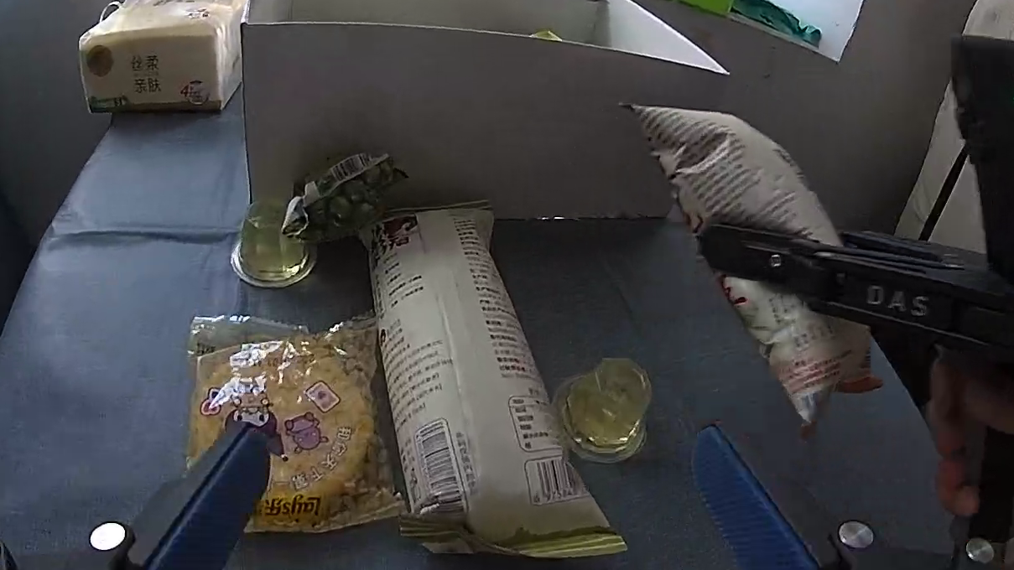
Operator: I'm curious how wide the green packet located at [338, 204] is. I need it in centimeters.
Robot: I'd say 3.1 centimeters.
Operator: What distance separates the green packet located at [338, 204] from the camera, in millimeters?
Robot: That's 230 millimeters.
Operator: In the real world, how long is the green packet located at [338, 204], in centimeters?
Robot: 6.0 centimeters.
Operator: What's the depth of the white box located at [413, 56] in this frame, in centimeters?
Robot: Depth: 22.7 centimeters.
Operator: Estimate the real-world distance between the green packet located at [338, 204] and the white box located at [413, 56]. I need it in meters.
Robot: 0.078 meters or so.
